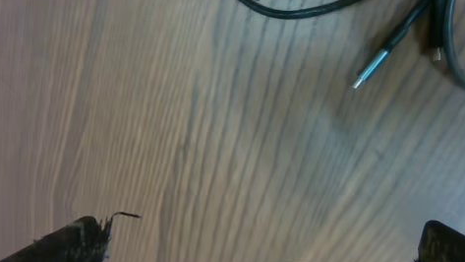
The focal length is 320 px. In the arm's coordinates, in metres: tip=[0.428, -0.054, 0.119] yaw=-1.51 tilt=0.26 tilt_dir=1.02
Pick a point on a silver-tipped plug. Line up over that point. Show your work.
Silver-tipped plug: at (383, 52)
Spot straight below the gripper: (307, 120)
Offset right in the picture ≈ 0.044 m
Offset up in the picture ≈ 0.045 m
Picture right, in the arm's axes = (cos(yaw), sin(yaw)) = (cos(-1.51), sin(-1.51)) = (0.061, -0.998)
Picture up, in the arm's axes = (-sin(yaw), cos(yaw)) = (0.998, 0.061)
Move = offset right × picture right + offset up × picture up = 0.044 × (0.061, -0.998) + 0.045 × (0.998, 0.061) = (0.048, -0.041) m
Target = tip + move = (0.428, -0.054) + (0.048, -0.041) = (0.476, -0.095) m
Distance to move = √(0.048² + (-0.041)²) = 0.063 m
Lined up before the move (within 0.02 m)? 0.063 ≥ 0.02, so no
